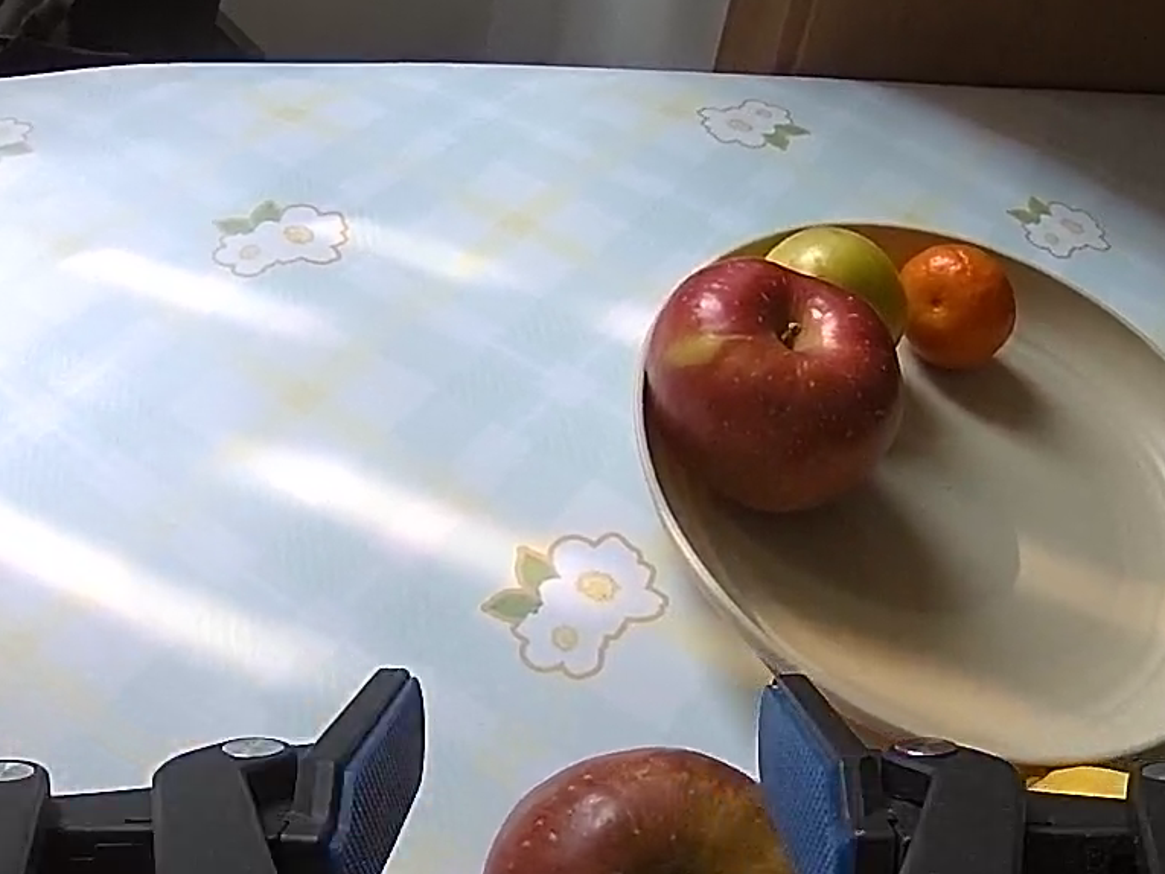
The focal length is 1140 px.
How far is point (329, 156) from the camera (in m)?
0.408
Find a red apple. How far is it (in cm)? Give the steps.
Location: (771, 369)
Edge pixels: (649, 343), (893, 434)
Size in the image = sqrt((893 - 649)**2 + (434 - 343)**2) = 260 px
Actual size ~ 6.7 cm
Depth = focal length * actual size / size in the image = 1140 * 6.7 / 260 = 29.4 cm
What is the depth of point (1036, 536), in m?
0.322
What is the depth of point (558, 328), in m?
0.360
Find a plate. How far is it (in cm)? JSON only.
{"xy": [1042, 582], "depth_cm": 31.1}
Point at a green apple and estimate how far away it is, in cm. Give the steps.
Location: (821, 251)
Edge pixels: (793, 233), (906, 303)
Size in the image = sqrt((906 - 793)**2 + (303 - 233)**2) = 133 px
Actual size ~ 4.0 cm
Depth = focal length * actual size / size in the image = 1140 * 4.0 / 133 = 34.3 cm
